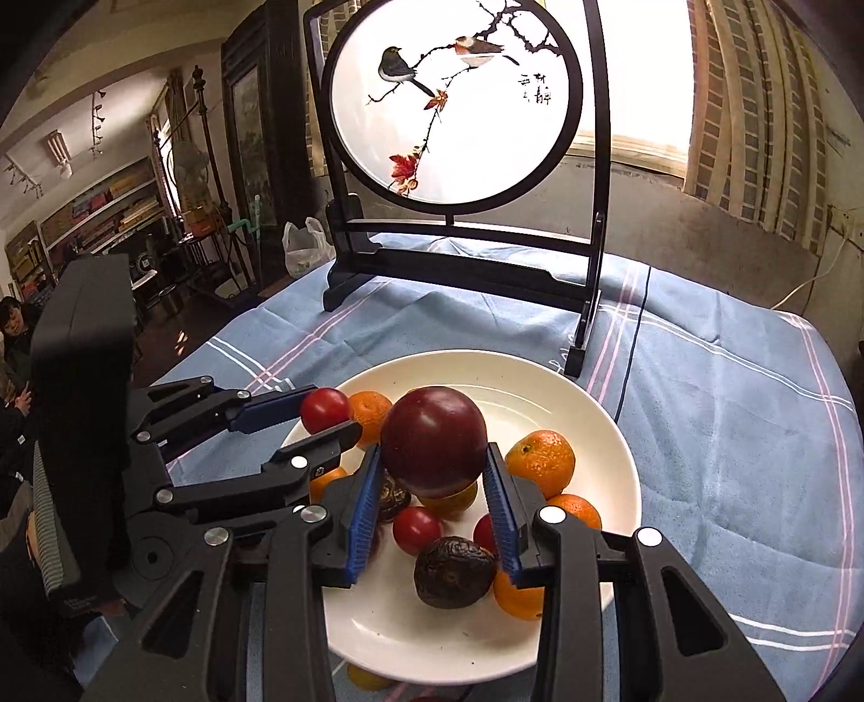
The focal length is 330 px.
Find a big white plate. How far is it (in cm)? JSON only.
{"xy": [379, 625], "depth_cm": 15.2}
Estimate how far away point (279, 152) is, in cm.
110.3
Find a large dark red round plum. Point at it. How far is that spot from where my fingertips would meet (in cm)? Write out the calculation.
Where the fingertips would meet: pixel (437, 459), depth ≈ 12.9 cm
Large dark red round plum: pixel (433, 432), depth ≈ 10.6 cm
Ahead = object depth − fingertip depth = 10.6 − 12.9 = -2.3 cm
Right of the fingertips ≈ -0.2 cm
Down from the fingertips ≈ -1.5 cm
Straight-line distance = √(ahead² + right² + down²) = √((-2.3)² + (-0.2)² + (-1.5)²) = 2.8 cm
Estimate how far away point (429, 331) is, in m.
0.38
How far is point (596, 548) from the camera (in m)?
0.07
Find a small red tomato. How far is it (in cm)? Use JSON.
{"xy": [418, 527], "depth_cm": 17.9}
